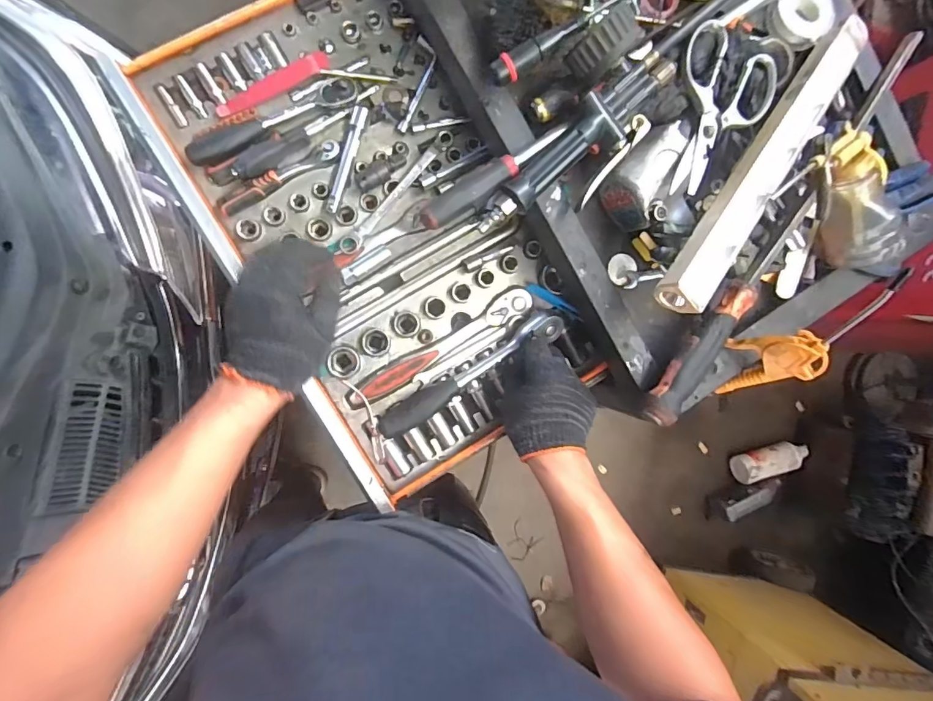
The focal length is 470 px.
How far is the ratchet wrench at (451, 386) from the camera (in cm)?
56.7
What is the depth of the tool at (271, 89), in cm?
52.6
